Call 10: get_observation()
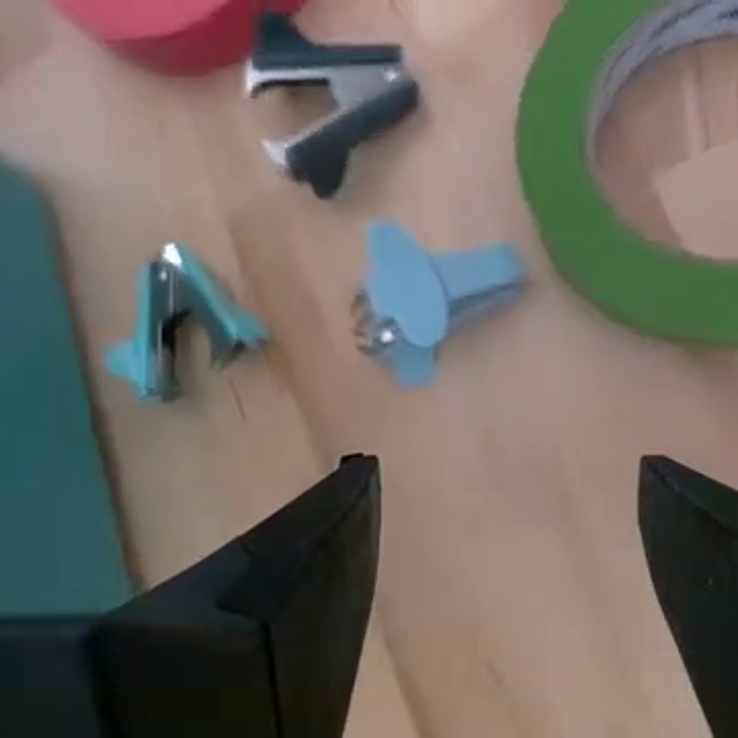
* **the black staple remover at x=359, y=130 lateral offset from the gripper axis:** Left: 4cm
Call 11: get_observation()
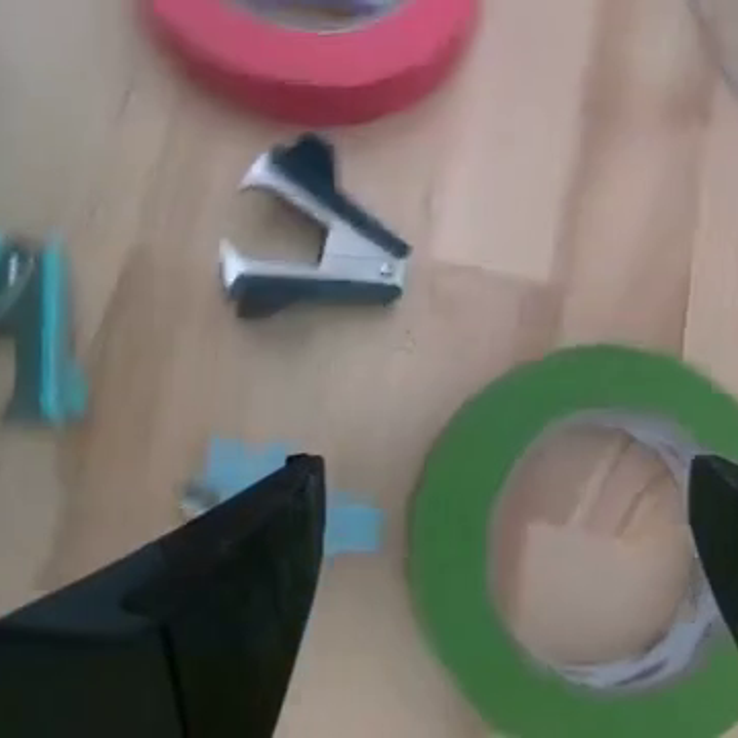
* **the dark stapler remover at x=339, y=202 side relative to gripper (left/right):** Left
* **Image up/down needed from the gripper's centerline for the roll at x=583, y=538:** Down
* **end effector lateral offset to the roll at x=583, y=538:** Right: 3cm
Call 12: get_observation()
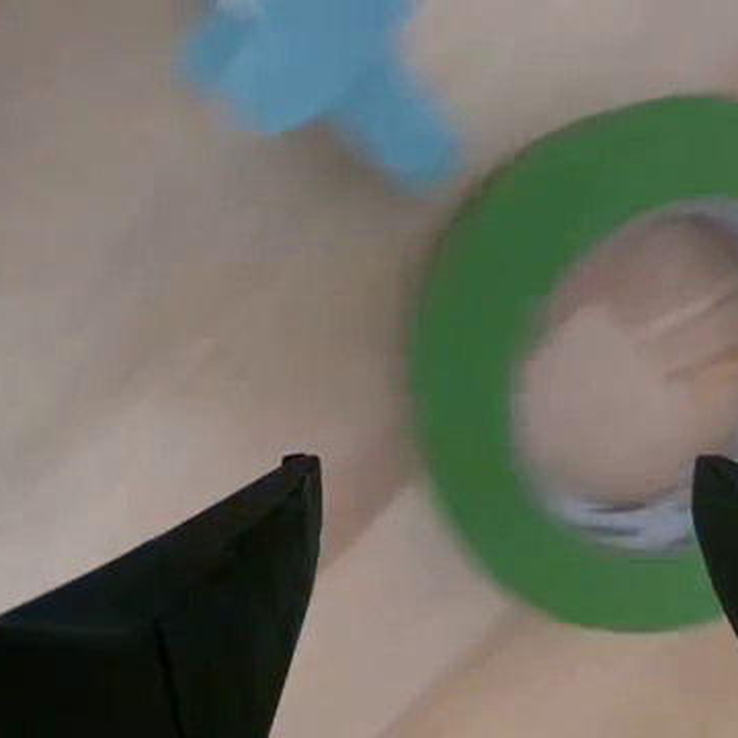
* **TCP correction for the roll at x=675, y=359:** Right: 5cm, up: 0cm
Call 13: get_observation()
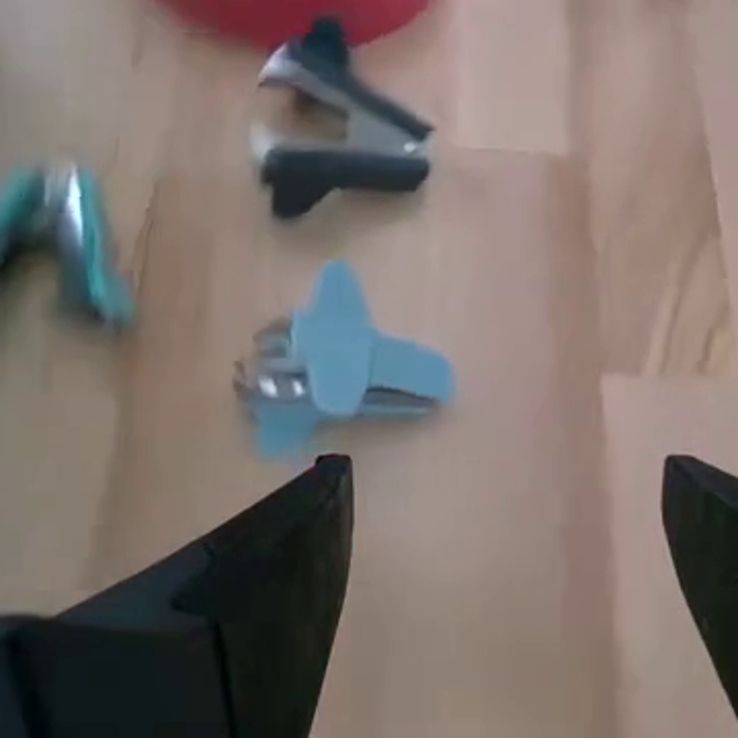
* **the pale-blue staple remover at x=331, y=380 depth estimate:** 15cm
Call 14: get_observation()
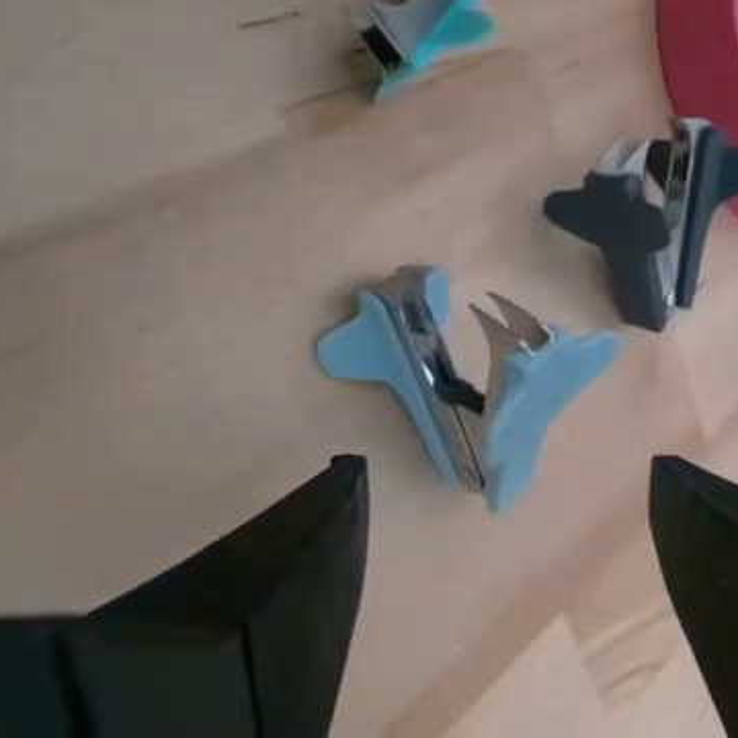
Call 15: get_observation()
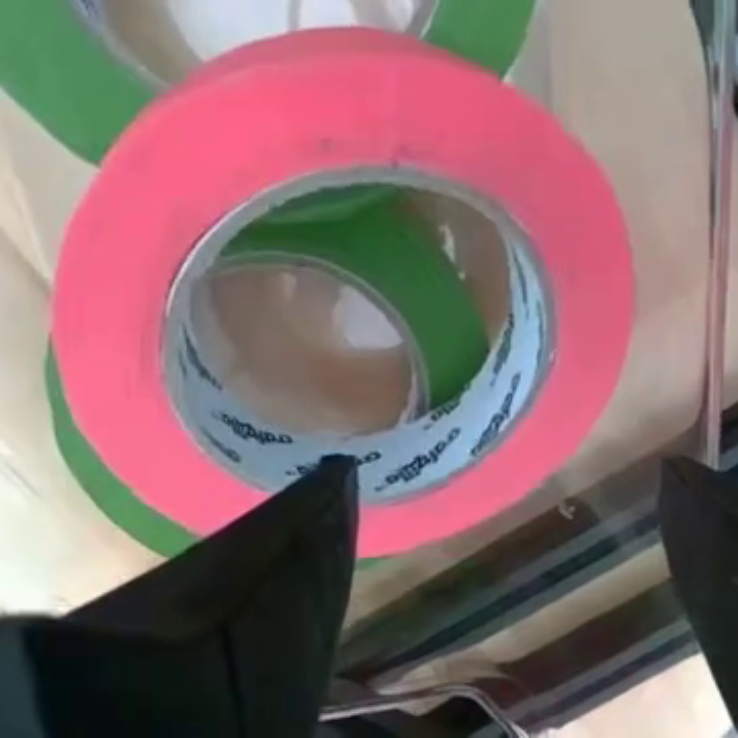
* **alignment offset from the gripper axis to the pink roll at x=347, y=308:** Left: 4cm, up: 1cm
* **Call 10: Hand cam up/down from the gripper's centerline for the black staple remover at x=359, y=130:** Up
